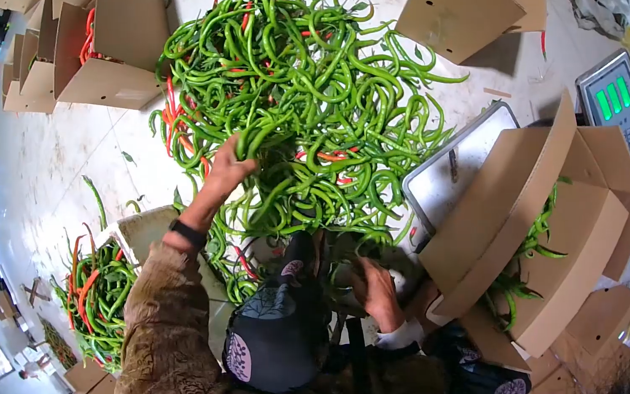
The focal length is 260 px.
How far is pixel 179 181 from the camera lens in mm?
678

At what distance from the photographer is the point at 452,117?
56.2 centimetres

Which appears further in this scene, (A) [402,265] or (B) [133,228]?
(A) [402,265]

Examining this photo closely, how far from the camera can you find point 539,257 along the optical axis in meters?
0.375

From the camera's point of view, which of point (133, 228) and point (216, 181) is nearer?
point (216, 181)

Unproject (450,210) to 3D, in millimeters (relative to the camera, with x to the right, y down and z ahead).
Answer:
(287, 37, 503)

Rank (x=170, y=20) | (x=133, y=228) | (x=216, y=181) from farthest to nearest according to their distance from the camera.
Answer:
(x=170, y=20)
(x=133, y=228)
(x=216, y=181)

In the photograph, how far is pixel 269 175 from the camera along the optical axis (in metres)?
0.595

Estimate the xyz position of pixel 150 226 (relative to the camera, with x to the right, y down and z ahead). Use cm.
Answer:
(-41.0, 8.8, 55.7)

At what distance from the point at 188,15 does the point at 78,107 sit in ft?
2.011

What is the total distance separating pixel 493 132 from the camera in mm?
469

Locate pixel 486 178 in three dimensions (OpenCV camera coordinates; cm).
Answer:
(34.0, -2.6, 43.4)

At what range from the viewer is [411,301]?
0.686 meters

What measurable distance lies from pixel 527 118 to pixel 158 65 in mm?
1001

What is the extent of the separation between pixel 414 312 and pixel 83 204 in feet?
4.320

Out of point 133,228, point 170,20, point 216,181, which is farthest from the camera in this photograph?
point 170,20

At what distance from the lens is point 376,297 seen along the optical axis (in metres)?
0.407

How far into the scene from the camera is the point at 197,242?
382mm

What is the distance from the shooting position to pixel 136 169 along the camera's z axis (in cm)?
69.6

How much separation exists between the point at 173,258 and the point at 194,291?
6.9 cm

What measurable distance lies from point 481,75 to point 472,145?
0.233m

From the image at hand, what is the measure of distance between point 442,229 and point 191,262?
47.5 cm

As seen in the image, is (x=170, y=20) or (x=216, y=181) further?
(x=170, y=20)
